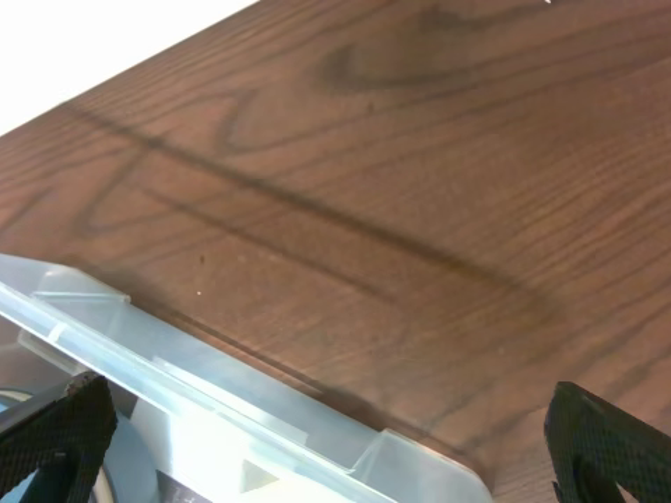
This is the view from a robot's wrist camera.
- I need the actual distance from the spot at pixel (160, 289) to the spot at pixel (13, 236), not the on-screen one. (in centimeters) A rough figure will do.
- About 15 centimeters
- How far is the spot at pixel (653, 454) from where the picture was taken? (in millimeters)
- About 66 millimeters
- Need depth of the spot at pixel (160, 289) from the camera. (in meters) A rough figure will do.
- About 0.33 meters
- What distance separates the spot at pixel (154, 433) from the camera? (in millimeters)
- About 319 millimeters
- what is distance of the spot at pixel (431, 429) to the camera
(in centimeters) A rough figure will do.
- About 28 centimeters
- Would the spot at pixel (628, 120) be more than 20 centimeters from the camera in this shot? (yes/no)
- Yes
